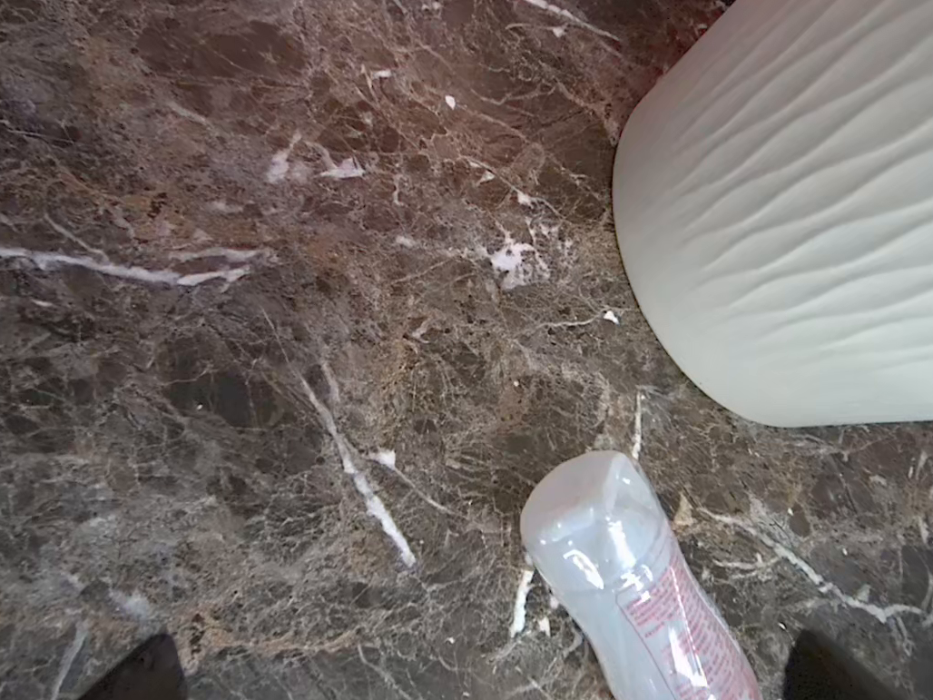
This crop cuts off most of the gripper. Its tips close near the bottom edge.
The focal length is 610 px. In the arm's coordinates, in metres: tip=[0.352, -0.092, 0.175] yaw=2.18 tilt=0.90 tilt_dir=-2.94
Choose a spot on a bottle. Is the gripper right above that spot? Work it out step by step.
Bottle: at (596, 532)
Where the gripper would land: (292, 595)
Error right in the picture ≈ 0.093 m
Error up in the picture ≈ 0.021 m
Picture right, in the arm's axes = (cos(yaw), sin(yaw)) = (cos(2.18), sin(2.18)) = (-0.572, 0.820)
Picture up, in the arm's axes = (-sin(yaw), cos(yaw)) = (-0.820, -0.572)
Move = error right * picture right + error up * picture up = 0.093 * (-0.572, 0.820) + 0.021 * (-0.820, -0.572) = (-0.070, 0.064) m
Goal = tip + move = (0.352, -0.092) + (-0.070, 0.064) = (0.282, -0.028) m
Distance to move = sqrt((-0.070)^2 + 0.064^2) = 0.095 m
Lined up (within 0.02 m)? 0.095 >= 0.02, so no
